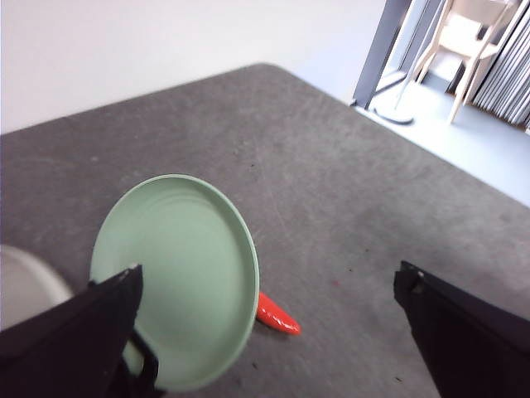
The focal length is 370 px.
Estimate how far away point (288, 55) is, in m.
1.073
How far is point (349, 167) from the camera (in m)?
0.708
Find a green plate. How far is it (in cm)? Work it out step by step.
Position in the image: (174, 225)
Opposite edges: (131, 189), (234, 360)
Size in the image = sqrt((234 - 131)**2 + (360 - 189)**2) = 200 px
True size ~ 20.1 cm
Depth = focal length * true size / size in the image = 370 * 20.1 / 200 = 37.2 cm
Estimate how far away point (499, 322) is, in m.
0.089
